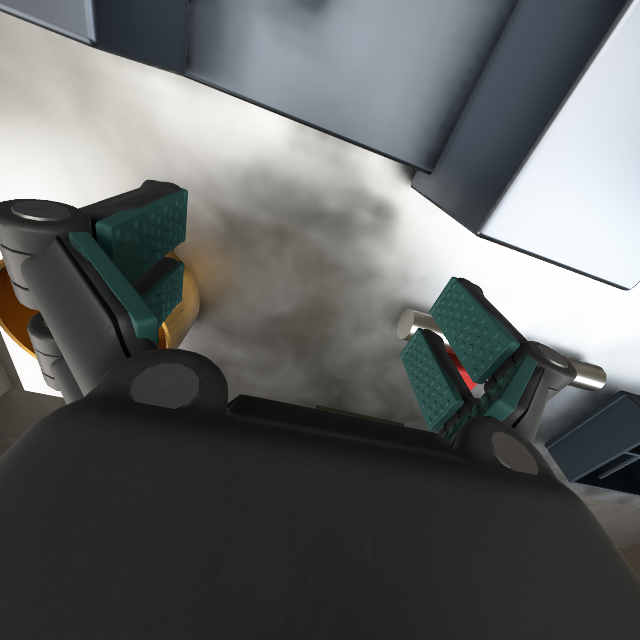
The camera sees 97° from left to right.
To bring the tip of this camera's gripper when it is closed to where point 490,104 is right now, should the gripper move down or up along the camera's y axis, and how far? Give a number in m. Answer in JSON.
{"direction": "up", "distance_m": 0.068}

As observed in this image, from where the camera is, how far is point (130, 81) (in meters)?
0.142

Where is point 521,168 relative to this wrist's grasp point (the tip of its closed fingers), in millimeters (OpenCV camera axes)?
(63, -31, -44)

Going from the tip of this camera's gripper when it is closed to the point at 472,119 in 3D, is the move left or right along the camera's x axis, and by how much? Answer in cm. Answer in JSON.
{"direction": "right", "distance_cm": 6.7}

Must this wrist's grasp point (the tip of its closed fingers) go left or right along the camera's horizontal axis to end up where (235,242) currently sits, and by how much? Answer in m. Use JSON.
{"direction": "left", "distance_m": 0.054}

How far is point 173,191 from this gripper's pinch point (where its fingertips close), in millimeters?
64

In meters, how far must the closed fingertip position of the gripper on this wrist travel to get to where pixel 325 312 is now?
0.094

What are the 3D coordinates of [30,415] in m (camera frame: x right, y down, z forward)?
(-1.779, 0.587, 1.732)

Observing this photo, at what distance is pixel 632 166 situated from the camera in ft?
0.273

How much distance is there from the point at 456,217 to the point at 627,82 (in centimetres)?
5.0

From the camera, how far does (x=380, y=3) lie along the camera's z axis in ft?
0.358

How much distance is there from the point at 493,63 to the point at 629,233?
0.084m

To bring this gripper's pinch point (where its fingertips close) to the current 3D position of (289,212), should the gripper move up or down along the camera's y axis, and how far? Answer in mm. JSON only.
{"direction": "up", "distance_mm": 53}

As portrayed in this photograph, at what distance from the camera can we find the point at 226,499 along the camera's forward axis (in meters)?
0.028

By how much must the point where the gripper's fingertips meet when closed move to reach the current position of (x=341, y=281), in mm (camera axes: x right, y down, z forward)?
(19, -14, 78)

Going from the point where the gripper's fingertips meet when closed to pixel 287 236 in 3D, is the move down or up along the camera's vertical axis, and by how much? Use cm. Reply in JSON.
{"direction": "up", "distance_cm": 4.1}

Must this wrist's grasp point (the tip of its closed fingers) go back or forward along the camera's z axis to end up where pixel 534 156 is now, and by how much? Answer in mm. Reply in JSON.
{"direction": "back", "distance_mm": 46}

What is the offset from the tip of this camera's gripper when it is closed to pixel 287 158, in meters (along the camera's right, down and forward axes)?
(-0.016, -0.078, 0.033)

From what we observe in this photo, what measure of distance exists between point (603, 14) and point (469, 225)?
0.055 metres

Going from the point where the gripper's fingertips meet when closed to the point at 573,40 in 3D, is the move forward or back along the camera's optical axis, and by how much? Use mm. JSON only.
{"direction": "back", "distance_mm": 51}
